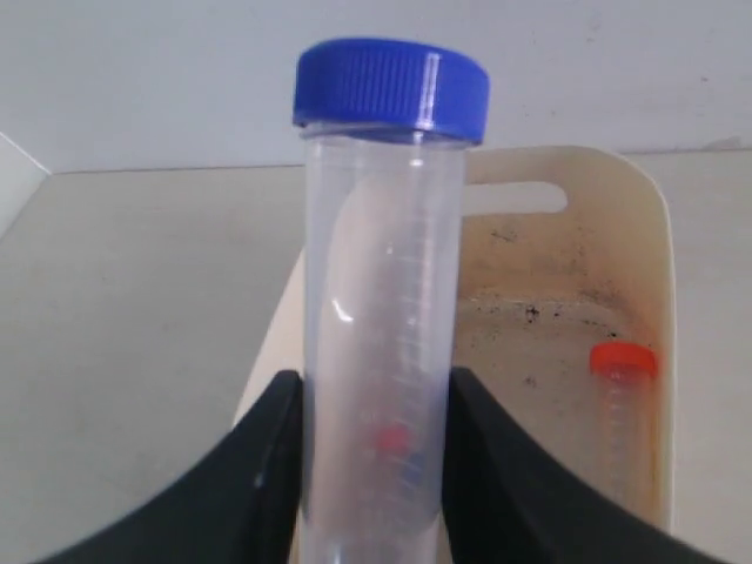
Query: If y counts upward from the bottom of the image, does max(y of the blue cap at (x=405, y=85), y of the orange-red cap at (x=612, y=353)) equal the y of the blue cap at (x=405, y=85)?
Options: no | yes
Result: yes
Query: Suppose someone at the camera is told the blue cap at (x=405, y=85) is leftward of the orange-red cap at (x=612, y=353). Were they told the truth?
Options: yes | no
Result: yes
Query: Suppose the orange-red cap at (x=612, y=353) were placed in the blue cap at (x=405, y=85)'s spot. Would it appear larger in the camera image than it does now?
Options: yes | no
Result: yes
Query: Which side of the photo, top or bottom, should a crop start from so that the orange-red cap at (x=612, y=353) disappears before the blue cap at (x=405, y=85)?
Options: top | bottom
Result: bottom
Query: If the orange-red cap at (x=612, y=353) and the blue cap at (x=405, y=85) were lined up directly in front of the lens without changing how far each is from it, which would be at least partly hidden, the blue cap at (x=405, y=85) or the orange-red cap at (x=612, y=353)?
Options: the blue cap | the orange-red cap
Result: the orange-red cap
